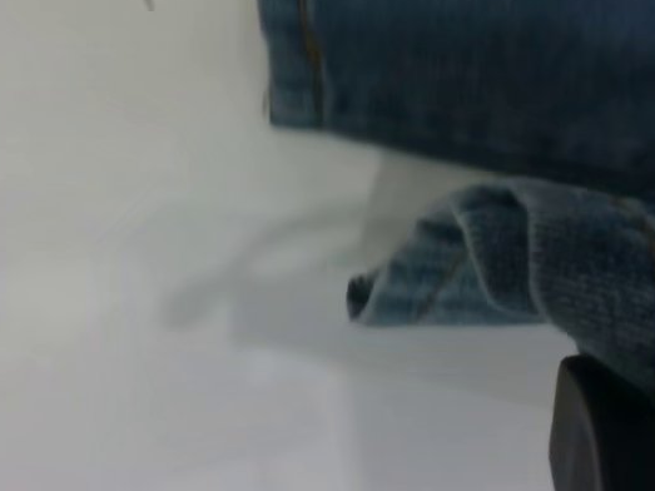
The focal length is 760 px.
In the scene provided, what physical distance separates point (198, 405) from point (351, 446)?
5.4cm

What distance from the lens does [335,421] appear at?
0.262 meters

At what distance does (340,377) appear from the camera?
261 mm

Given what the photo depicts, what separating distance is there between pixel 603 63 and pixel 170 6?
14.1cm

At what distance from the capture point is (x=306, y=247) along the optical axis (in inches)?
10.26

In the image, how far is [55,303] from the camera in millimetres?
269

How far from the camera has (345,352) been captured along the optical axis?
260 millimetres

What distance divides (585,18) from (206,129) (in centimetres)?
12.5

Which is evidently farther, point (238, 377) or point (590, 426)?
point (238, 377)

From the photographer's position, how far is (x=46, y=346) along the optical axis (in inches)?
10.63

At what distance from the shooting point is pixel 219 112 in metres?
0.261

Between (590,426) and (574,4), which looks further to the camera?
(574,4)

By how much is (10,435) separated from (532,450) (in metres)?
0.178

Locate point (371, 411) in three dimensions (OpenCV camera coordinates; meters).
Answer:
(0.015, 0.056, 0.260)

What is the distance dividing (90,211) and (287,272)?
7.2 cm

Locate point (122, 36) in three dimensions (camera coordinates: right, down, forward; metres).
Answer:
(-0.070, -0.071, 0.263)

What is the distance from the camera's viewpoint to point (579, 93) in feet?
0.728

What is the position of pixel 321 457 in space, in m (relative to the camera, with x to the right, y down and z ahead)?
(-0.002, 0.072, 0.262)

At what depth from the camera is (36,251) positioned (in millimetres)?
269

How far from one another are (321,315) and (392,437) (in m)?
0.048
